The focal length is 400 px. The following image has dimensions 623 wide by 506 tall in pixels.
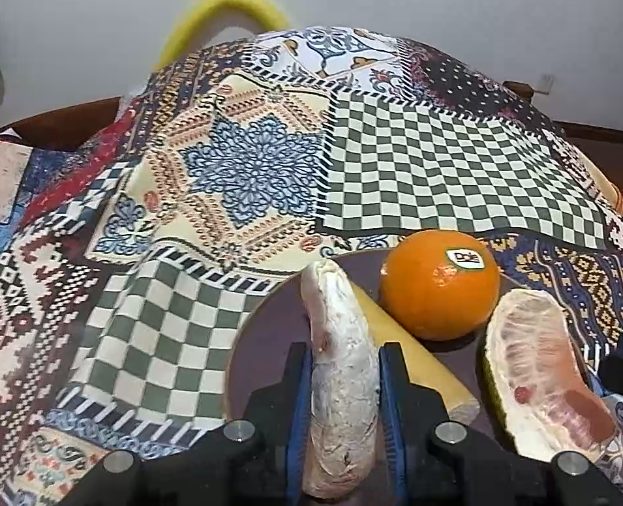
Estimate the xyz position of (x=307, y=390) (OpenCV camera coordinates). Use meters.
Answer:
(-0.001, 0.036, 0.100)

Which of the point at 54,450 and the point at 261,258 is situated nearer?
the point at 54,450

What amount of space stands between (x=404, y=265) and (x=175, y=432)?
0.471 feet

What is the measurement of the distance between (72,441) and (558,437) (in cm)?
22.1

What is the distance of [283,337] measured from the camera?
0.697 feet

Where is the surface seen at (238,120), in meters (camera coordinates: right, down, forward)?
(-0.071, -0.124, 0.363)

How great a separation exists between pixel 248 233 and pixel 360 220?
83mm

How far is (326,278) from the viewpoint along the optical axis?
145 mm

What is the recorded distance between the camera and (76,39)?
1.027 m

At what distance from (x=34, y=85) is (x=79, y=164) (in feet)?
3.690

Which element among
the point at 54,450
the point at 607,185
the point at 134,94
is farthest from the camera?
the point at 134,94

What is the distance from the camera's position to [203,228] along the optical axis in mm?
265

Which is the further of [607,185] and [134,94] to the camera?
[134,94]

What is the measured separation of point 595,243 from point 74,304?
0.411m

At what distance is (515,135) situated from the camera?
398mm

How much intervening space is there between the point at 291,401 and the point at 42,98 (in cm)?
156.3

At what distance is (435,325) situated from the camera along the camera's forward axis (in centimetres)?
19.6

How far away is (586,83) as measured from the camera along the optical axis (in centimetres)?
137.1

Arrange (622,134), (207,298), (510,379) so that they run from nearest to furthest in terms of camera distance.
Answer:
(510,379), (207,298), (622,134)

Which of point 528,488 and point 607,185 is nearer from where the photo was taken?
point 528,488

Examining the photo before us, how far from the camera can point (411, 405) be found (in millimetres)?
86

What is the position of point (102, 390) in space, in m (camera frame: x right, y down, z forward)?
(-0.103, 0.066, 0.169)

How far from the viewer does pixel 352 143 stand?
364 mm
